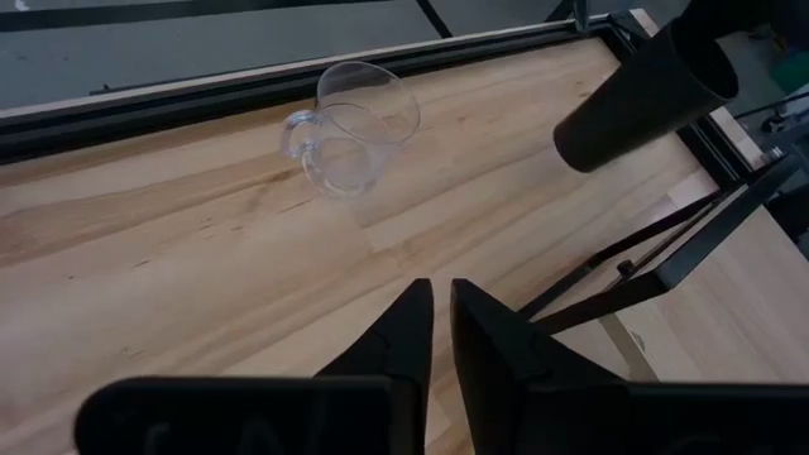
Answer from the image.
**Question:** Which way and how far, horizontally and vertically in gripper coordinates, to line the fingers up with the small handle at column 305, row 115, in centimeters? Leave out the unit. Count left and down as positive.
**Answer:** (7.7, -3.6)

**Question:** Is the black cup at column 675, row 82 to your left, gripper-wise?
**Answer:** no

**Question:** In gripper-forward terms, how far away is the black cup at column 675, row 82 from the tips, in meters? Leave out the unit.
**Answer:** 0.228

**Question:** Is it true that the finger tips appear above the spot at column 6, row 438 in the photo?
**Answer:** yes

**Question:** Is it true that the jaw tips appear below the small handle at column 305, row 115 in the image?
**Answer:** yes

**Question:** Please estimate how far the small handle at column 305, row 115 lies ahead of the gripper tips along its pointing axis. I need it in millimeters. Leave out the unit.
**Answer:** 178

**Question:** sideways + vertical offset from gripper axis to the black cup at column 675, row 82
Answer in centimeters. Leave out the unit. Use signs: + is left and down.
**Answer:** (-19.0, -5.7)

